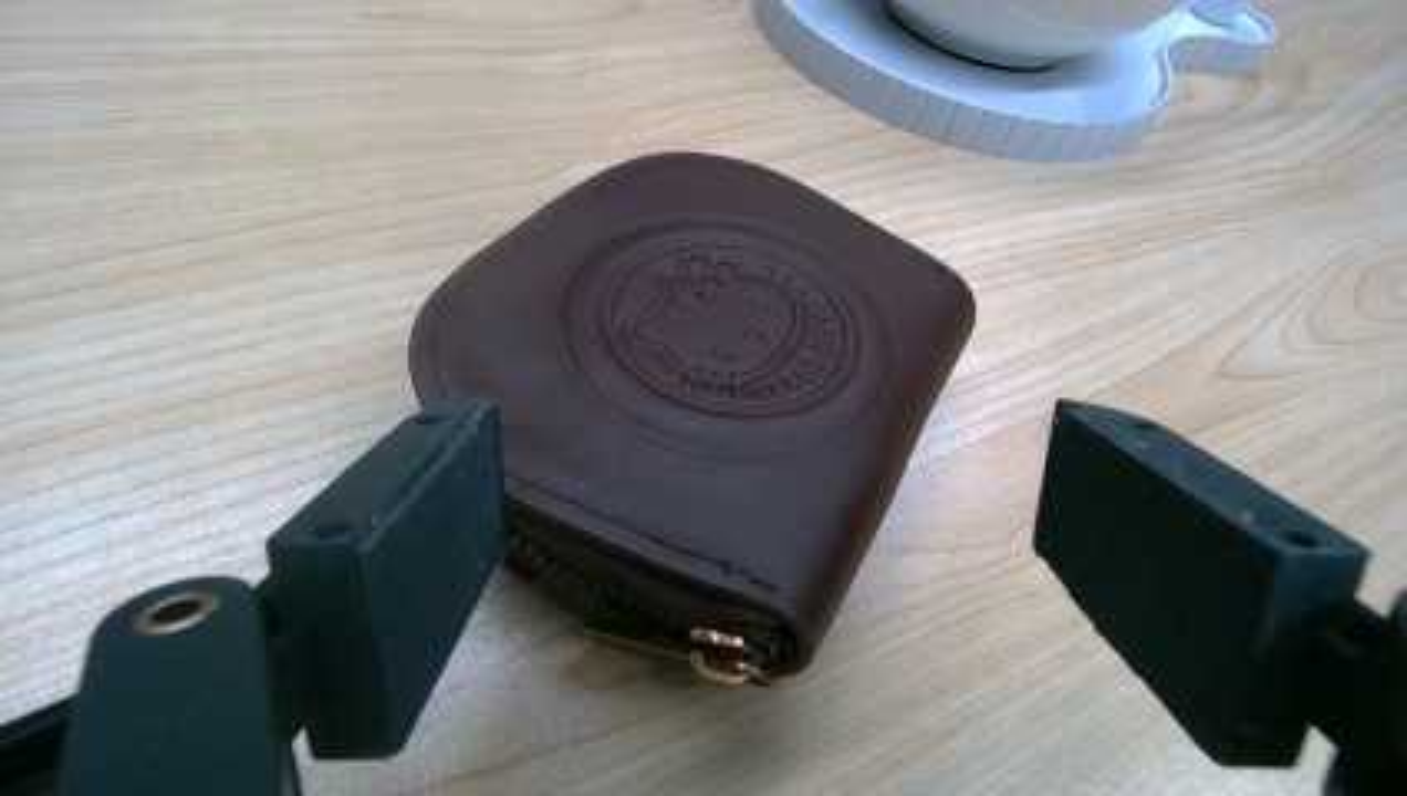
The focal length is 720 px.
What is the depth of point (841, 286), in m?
0.147
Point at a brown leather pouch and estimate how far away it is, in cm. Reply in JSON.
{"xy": [705, 336], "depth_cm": 13.1}
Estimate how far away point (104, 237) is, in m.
0.158
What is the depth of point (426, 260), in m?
0.171
